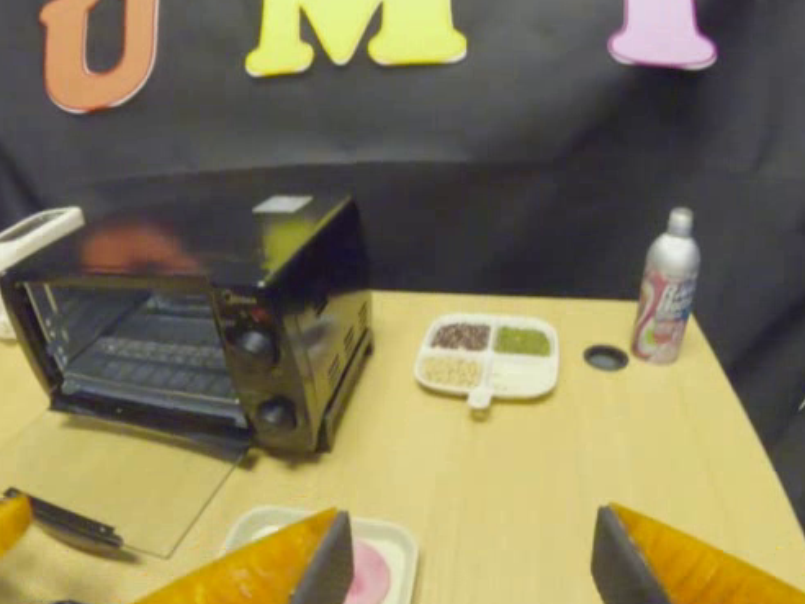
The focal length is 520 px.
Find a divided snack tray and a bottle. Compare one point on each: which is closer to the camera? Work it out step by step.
Divided snack tray: at (486, 352), depth ≈ 60.3 cm
Bottle: at (676, 257), depth ≈ 52.9 cm
Comparison: 52.9 < 60.3
Closer to the camera: bottle
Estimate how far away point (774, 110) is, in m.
0.63
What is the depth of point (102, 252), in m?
0.44
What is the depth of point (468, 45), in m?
0.66
